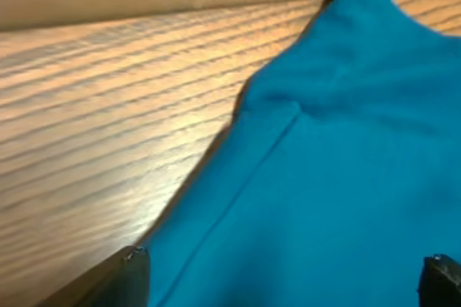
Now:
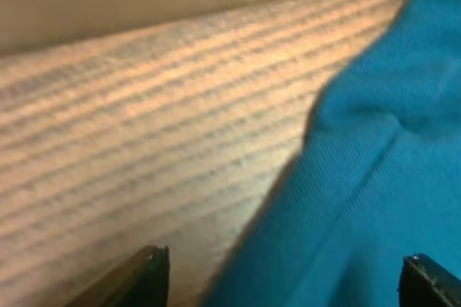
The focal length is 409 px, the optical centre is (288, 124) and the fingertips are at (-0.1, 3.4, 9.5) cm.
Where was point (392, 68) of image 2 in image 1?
[298, 69]
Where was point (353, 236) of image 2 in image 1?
[264, 184]
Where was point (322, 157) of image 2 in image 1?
[246, 129]
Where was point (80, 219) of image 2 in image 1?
[62, 165]
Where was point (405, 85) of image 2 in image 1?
[306, 82]
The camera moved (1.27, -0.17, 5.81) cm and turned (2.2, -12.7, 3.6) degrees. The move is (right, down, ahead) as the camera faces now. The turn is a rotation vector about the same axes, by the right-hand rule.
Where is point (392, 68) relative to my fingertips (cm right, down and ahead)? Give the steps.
Match in image 1: (298, 69)
Lens distortion: small
Without the rotation = (298, 69) rotated by (-2.2, 12.7, -3.6) degrees = (387, 80)
Parallax in y = 80 - 68 = 12 px
Pixels from centre = 80 - 124 = -44 px
Depth = (focal length * move down - pixels from centre * move ahead) / parallax = (409 * (-0.17) - (-44) * 5.81) / 12 = (-69.53 - (-255.64)) / 12 = 186.11 / 12 = 15.5 cm
Right of the camera = (x - centre x) * depth / focal length = (392 - 288) * 15.5 / 409 = 3.9 cm
Down from the camera = (y - centre y) * depth / focal length = (68 - 124) * 15.5 / 409 = -2.1 cm
Offset = (right, down, depth) - fingertips = (3.9, -2.1, 15.5) - (-0.1, 3.4, 9.5) = (4.0, -5.5, 6.0) cm
If I closed now, would that point be between the fingertips? no
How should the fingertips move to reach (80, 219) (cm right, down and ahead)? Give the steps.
Match in image 1: (62, 165)
Lens distortion: small
Without the rotation = (62, 165) rotated by (-2.2, 12.7, -3.6) degrees = (171, 187)
Parallax in x = 171 - 80 = 91 px
Pixels from centre = 171 - 288 = -117 px
Depth = (focal length * move right - pixels from centre * move ahead) / parallax = (409 * 1.27 - (-117) * 5.81) / 91 = (519.43 - (-679.77)) / 91 = 1199.2 / 91 = 13.2 cm
Right of the camera = (x - centre x) * depth / focal length = (80 - 288) * 13.2 / 409 = -6.7 cm
Down from the camera = (y - centre y) * depth / focal length = (219 - 124) * 13.2 / 409 = 3.1 cm
Offset = (right, down, depth) - fingertips = (-6.7, 3.1, 13.2) - (-0.1, 3.4, 9.5) = (-6.6, -0.3, 3.7) cm
If I closed now, would that point be between the fingertips? no
